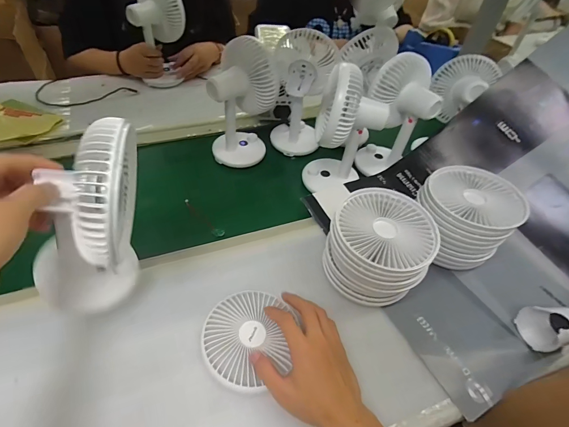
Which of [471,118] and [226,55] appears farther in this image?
[471,118]

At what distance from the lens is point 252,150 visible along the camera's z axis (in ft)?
2.290

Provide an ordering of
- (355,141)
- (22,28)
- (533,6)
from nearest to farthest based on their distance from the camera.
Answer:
(355,141) → (533,6) → (22,28)

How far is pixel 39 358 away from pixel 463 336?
0.547 meters

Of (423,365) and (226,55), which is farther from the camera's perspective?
(226,55)

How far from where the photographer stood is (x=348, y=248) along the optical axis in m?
0.412

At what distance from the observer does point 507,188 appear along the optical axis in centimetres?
52.1

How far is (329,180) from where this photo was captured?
64.4 centimetres

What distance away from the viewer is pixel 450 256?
50.7 cm

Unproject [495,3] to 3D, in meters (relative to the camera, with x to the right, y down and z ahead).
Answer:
(0.512, -0.513, 0.835)

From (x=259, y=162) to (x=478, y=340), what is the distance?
1.622 feet

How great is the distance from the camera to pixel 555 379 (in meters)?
0.377

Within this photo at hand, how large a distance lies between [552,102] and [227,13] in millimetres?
884

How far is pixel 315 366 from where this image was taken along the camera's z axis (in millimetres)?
361

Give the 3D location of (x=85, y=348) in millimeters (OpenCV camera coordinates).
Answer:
(-240, 162, 377)

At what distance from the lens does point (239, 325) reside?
423 mm

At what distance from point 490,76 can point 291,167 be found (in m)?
0.417

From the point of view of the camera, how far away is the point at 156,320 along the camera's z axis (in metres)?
0.445

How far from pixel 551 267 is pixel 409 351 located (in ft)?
0.981

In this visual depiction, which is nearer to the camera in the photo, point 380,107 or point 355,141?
point 380,107

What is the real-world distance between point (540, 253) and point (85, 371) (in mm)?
687

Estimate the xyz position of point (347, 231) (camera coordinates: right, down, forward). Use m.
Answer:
(0.081, 0.023, 0.430)

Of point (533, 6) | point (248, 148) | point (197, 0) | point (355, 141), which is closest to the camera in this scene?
point (355, 141)
